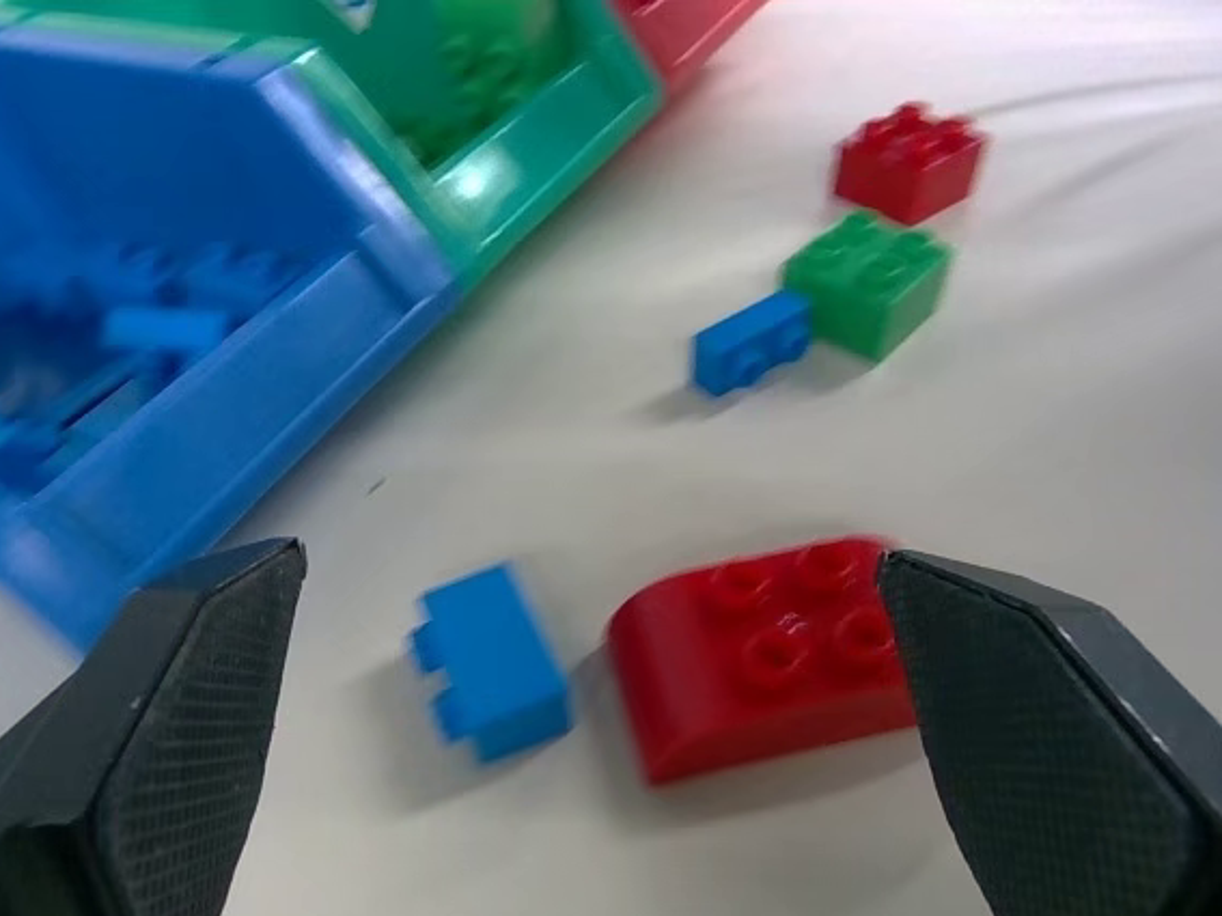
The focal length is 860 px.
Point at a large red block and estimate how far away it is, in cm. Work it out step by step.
Pixel: (770, 649)
Endpoints: (737, 558), (783, 755)
Apparent size = √((783 − 737)² + (755 − 558)²) = 202 px
True size ≈ 3.5 cm
Distance from the camera = focal length × true size / apparent size = 860 × 3.5 / 202 = 14.9 cm
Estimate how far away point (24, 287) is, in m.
0.251
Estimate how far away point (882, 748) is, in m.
0.144
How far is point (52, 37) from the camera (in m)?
0.218
